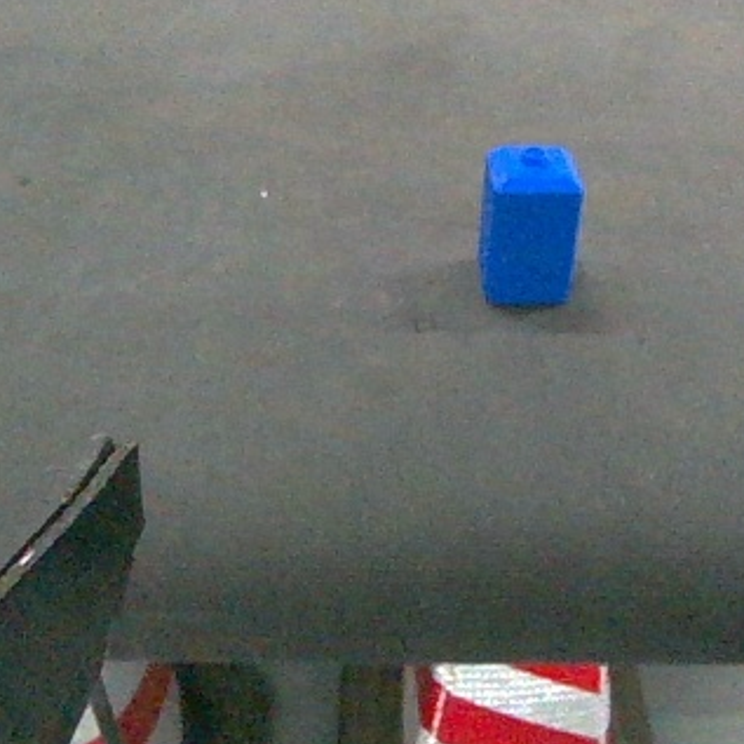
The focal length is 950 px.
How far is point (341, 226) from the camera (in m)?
0.566
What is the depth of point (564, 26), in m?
0.924
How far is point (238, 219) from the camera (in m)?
0.569
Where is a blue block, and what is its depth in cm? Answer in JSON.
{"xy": [533, 186], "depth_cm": 47.4}
